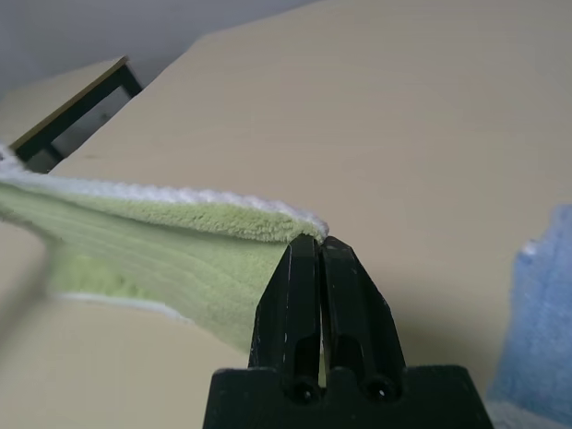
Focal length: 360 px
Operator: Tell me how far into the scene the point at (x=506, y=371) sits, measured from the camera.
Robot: The point at (x=506, y=371) sits about 219 mm away.
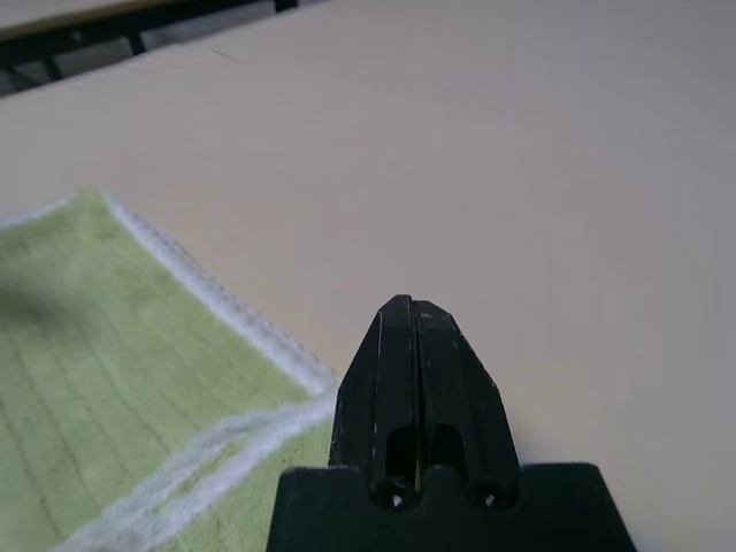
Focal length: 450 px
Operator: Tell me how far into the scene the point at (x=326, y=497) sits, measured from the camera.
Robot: The point at (x=326, y=497) sits about 62 mm away.
